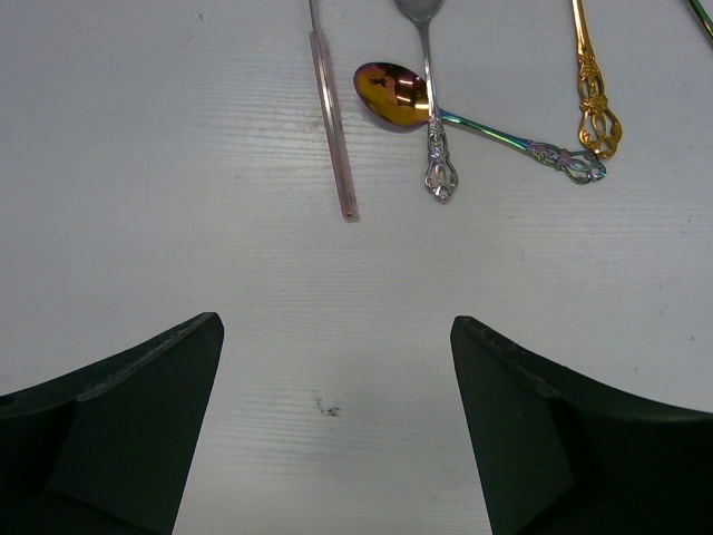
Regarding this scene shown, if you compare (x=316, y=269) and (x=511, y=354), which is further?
(x=316, y=269)

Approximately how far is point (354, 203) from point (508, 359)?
0.614 ft

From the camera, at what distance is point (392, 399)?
280 millimetres

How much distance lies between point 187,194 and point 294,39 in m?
0.12

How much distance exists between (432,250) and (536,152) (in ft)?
0.29

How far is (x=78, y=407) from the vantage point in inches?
2.89

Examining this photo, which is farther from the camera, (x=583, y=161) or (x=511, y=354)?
(x=583, y=161)

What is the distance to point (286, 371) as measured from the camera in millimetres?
282

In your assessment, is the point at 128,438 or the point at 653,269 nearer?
the point at 128,438

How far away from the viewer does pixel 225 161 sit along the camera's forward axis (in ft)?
0.91

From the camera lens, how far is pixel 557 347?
0.898ft

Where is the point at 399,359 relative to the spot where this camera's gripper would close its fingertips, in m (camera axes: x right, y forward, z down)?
(0.036, 0.129, 0.037)

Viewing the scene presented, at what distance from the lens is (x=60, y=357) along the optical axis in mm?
288

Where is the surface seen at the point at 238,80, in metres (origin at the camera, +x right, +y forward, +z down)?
(-0.072, 0.274, -0.123)

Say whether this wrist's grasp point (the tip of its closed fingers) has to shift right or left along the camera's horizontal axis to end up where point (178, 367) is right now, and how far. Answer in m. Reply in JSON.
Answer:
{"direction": "left", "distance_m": 0.041}

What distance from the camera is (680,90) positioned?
0.864ft

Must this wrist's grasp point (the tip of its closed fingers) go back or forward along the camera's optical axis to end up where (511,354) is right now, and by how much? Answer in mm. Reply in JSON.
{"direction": "back", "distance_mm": 45}

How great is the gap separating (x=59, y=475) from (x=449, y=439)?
24.9 cm

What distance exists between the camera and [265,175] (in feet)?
0.91

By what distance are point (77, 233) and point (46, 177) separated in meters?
0.04

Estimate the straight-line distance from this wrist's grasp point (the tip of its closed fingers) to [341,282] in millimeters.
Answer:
129

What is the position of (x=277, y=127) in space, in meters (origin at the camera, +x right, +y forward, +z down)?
(-0.047, 0.275, -0.093)

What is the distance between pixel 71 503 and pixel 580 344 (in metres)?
0.28

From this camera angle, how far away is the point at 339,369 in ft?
0.92

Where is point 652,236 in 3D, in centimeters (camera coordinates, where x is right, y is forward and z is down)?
(18.7, 26.8, -2.3)
